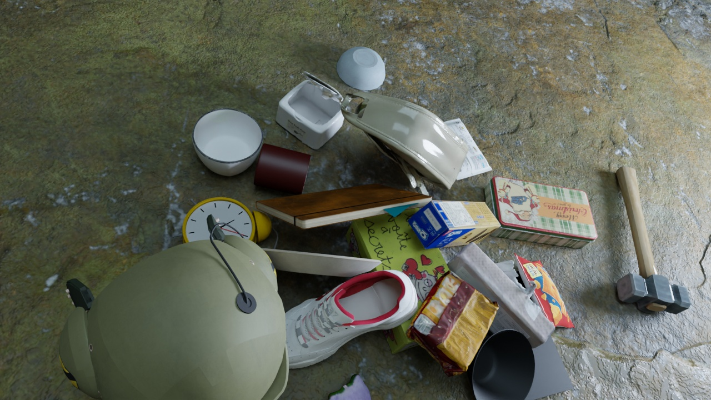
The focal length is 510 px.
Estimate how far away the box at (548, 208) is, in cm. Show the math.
Edge pixels: (485, 203), (593, 219)
Real size ≈ 20.7 cm
Size in the image = √((593 − 485)² + (219 − 203)²) = 109 px
Depth = focal length × real size ÷ size in the image = 510 × 20.7 ÷ 109 = 96.9 cm
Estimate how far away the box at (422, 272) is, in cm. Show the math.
Edge pixels: (363, 218), (414, 346)
Real size ≈ 22.2 cm
Size in the image = √((414 − 363)² + (346 − 218)²) = 138 px
Depth = focal length × real size ÷ size in the image = 510 × 22.2 ÷ 138 = 82.0 cm
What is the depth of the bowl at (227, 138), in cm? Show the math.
Edge pixels: (192, 142), (262, 142)
Real size ≈ 11.9 cm
Size in the image = 262 − 192 = 70 px
Depth = focal length × real size ÷ size in the image = 510 × 11.9 ÷ 70 = 86.7 cm
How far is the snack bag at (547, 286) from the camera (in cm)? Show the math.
Edge pixels: (521, 256), (564, 327)
Real size ≈ 13.9 cm
Size in the image = √((564 − 521)² + (327 − 256)²) = 83 px
Depth = focal length × real size ÷ size in the image = 510 × 13.9 ÷ 83 = 85.4 cm
